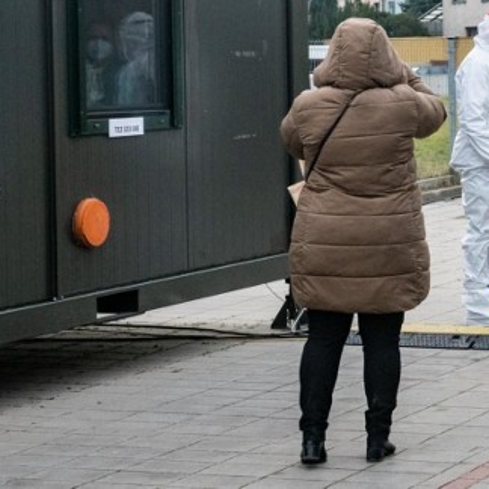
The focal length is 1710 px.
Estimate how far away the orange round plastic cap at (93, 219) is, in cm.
850.0
